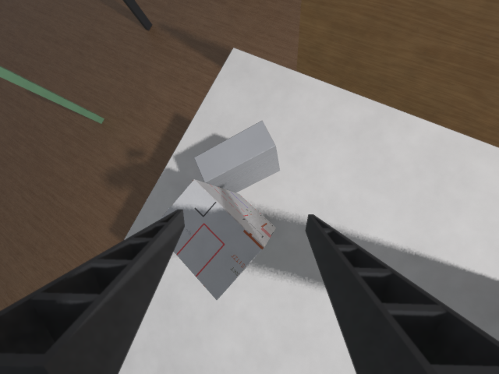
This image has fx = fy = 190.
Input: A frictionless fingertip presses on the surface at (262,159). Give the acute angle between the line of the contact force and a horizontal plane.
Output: 0°
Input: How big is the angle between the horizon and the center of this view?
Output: 77°
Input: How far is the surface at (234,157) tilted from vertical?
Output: 90°
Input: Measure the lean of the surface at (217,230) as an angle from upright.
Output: 90°
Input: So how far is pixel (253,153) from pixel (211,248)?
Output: 102 mm
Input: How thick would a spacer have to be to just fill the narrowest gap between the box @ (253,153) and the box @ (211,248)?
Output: 5 mm
